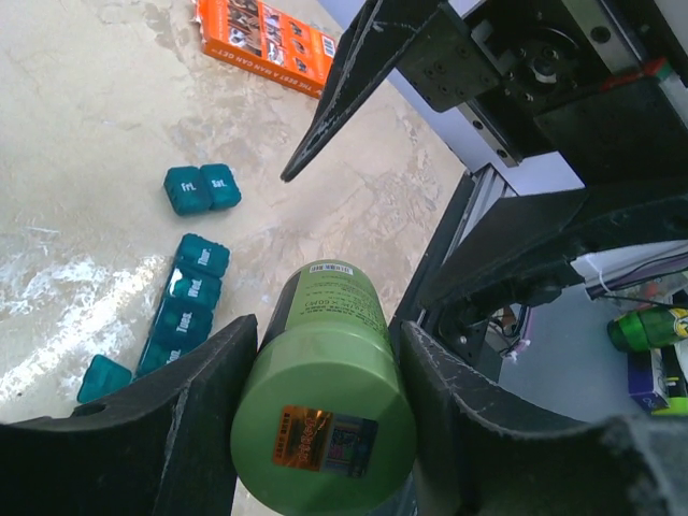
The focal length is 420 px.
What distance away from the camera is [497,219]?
0.211 metres

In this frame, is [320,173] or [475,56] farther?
[320,173]

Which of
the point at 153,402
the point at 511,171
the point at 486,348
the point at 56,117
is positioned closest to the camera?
the point at 153,402

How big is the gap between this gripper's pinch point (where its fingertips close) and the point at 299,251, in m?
0.282

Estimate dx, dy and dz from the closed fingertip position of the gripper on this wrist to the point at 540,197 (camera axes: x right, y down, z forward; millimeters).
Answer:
(98, -55, 49)

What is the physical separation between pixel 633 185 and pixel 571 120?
3.4cm

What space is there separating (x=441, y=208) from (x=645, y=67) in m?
0.480

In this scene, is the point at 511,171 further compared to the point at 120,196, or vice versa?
the point at 511,171

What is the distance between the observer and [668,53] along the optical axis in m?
0.131

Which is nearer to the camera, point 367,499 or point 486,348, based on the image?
point 367,499

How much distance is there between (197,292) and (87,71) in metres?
0.227

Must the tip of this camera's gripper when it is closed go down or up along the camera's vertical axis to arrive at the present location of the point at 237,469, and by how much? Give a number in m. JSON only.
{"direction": "down", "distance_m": 0.029}

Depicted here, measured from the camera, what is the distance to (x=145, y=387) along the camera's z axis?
0.086 metres

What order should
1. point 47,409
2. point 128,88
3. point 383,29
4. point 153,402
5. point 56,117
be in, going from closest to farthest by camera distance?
point 153,402, point 383,29, point 47,409, point 56,117, point 128,88

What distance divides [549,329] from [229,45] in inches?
22.99

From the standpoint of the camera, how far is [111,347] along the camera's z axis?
29.2cm

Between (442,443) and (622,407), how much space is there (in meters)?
0.758

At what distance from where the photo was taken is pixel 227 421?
0.109 meters

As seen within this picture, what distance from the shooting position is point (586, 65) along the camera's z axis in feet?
0.507

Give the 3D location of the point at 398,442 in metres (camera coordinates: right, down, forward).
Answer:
(0.012, 0.046, 0.106)

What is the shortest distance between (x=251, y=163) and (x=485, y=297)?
1.034 feet

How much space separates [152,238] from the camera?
340 millimetres

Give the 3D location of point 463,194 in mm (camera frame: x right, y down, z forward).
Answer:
(181, -108, 669)

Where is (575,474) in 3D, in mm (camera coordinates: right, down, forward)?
(23, 22, 42)

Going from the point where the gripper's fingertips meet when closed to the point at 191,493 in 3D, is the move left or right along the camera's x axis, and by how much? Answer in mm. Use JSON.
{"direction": "left", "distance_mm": 25}

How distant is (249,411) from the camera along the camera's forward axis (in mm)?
103

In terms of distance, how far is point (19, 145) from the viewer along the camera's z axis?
30.8cm
